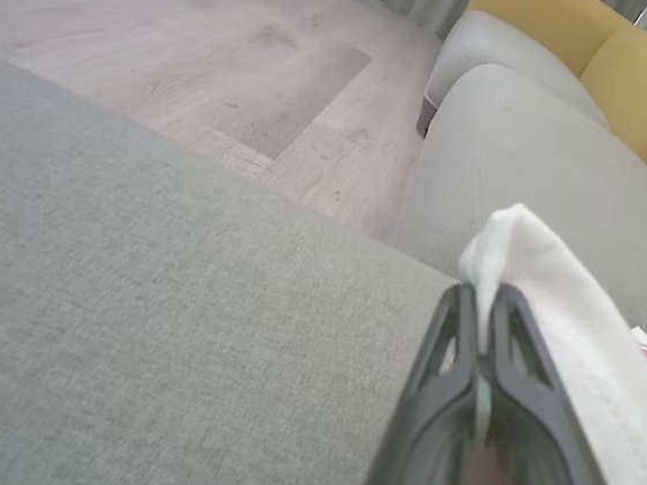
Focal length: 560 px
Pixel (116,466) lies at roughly 17.9 centimeters from the camera.
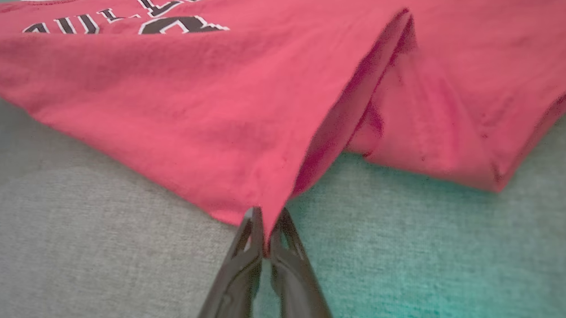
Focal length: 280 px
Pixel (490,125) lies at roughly 10.0 centimeters from the camera.
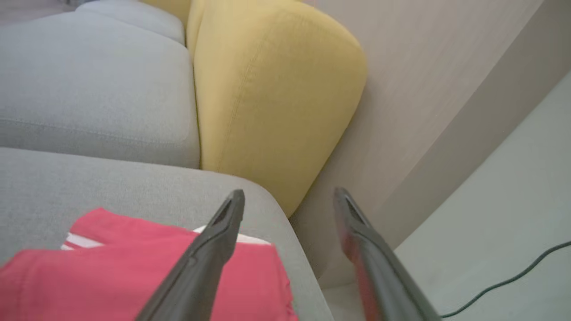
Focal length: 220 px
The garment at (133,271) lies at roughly 15.9 centimeters from the camera.
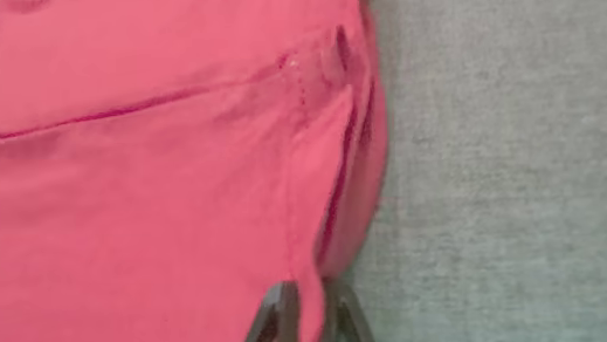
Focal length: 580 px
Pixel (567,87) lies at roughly 13.4 centimeters from the camera.
